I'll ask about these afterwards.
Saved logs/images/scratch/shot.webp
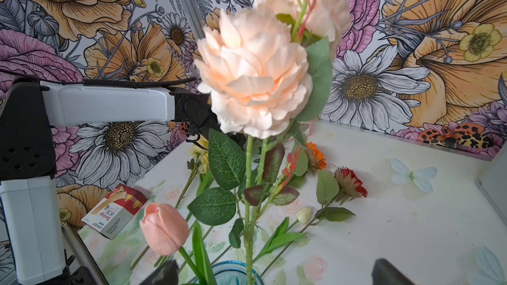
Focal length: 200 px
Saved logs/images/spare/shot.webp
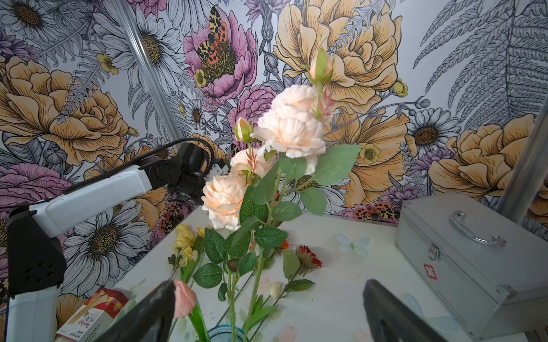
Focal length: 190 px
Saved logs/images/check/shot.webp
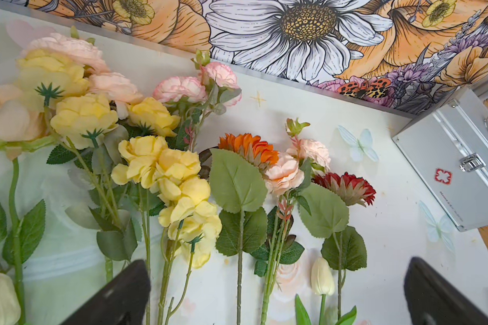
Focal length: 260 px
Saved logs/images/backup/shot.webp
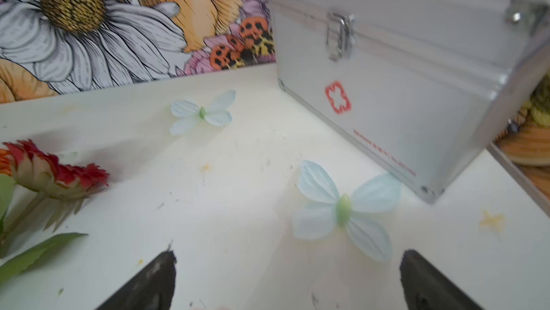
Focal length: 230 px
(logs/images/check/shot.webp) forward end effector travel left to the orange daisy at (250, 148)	234 mm
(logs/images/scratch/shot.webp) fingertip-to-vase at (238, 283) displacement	left: 44 mm / down: 144 mm / forward: 85 mm
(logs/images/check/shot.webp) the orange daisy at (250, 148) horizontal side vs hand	left
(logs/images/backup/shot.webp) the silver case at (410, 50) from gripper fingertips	148 mm
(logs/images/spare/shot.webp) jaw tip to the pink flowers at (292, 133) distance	116 mm
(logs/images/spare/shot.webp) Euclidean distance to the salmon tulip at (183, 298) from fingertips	218 mm
